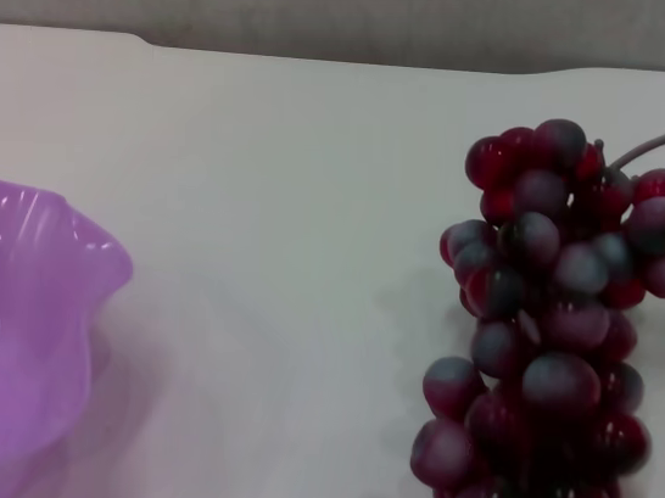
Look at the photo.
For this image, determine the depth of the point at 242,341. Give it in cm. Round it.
30 centimeters
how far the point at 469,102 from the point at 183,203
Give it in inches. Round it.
8 inches
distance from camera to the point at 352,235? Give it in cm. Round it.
37 centimeters
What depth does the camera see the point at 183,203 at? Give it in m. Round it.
0.41 meters
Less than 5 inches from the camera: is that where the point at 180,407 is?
no
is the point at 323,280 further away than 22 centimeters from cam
yes
